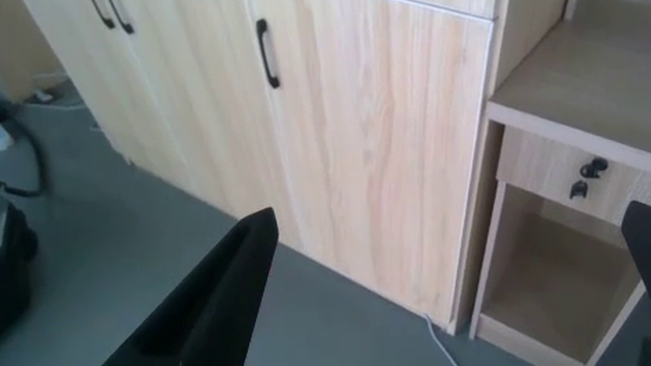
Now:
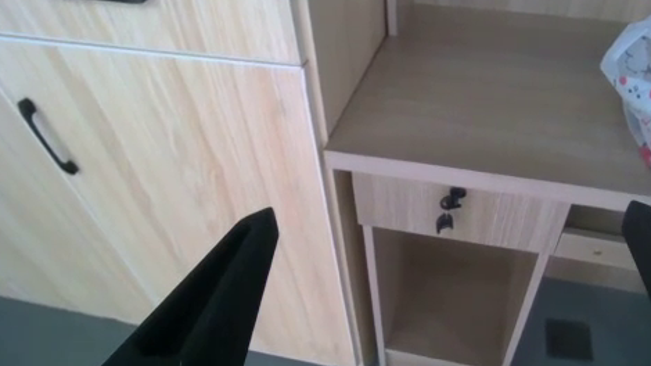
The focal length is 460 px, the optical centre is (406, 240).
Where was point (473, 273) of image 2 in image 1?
[580, 270]
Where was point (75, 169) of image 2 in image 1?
[277, 85]
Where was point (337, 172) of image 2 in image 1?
[492, 123]
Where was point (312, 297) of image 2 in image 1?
[432, 241]
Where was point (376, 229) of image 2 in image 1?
[509, 187]
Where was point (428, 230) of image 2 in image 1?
[560, 196]
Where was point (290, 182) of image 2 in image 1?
[448, 126]
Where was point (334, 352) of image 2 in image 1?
[434, 302]
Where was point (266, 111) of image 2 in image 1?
[449, 57]
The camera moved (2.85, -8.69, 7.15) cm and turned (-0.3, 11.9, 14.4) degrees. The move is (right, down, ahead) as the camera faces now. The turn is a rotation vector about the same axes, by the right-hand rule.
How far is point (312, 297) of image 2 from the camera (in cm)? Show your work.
Same point in image 1: (432, 241)
Lens distortion: small
Corrected for the turn = (432, 241) rotated by (0.3, -11.9, -14.4) degrees = (336, 244)
Disparity in y = 244 − 297 = -53 px
Pixels from centre = 244 − 240 = 4 px
Depth = (focal length × move down − pixels from centre × move ahead) / disparity = (460 × (-8.69) − 4 × 7.15) / (-53) = (-3997.4 − 28.6) / (-53) = -4026 / (-53) = 76.0 cm
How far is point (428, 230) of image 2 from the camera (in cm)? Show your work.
Same point in image 1: (560, 196)
Lens distortion: small
Corrected for the turn = (560, 196) rotated by (0.3, -11.9, -14.4) degrees = (445, 172)
Disparity in y = 172 − 230 = -58 px
Pixels from centre = 172 − 240 = -68 px
Depth = (focal length × move down − pixels from centre × move ahead) / disparity = (460 × (-8.69) − (-68) × 7.15) / (-58) = (-3997.4 − (-486.2)) / (-58) = -3511.2 / (-58) = 60.5 cm
